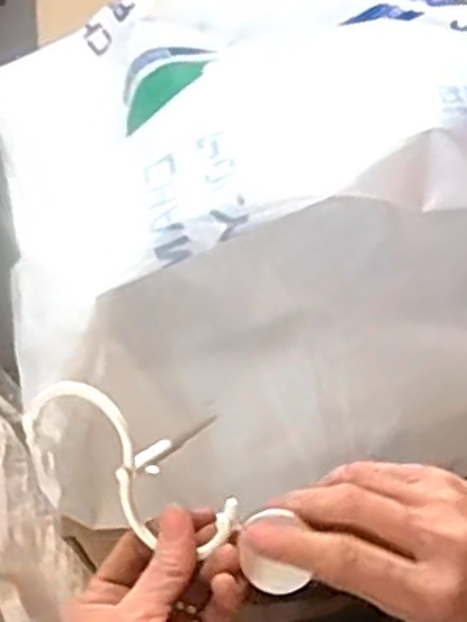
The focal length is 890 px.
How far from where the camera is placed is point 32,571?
0.986m

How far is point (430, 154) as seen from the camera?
445 millimetres

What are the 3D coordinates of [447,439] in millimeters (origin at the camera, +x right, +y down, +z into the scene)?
(159, 97, 654)

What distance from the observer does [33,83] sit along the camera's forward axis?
0.726 metres

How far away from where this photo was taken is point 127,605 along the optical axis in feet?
1.229

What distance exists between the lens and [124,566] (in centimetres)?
40.5

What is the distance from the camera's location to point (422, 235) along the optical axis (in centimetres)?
76.2

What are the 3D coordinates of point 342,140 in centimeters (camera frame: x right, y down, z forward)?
(5.1, -7.7, 44.3)

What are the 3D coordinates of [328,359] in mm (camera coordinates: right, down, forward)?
(72, 39, 683)

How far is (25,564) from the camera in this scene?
0.986 m

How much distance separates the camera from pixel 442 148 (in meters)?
0.446

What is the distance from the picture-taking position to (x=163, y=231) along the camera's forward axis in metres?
0.430
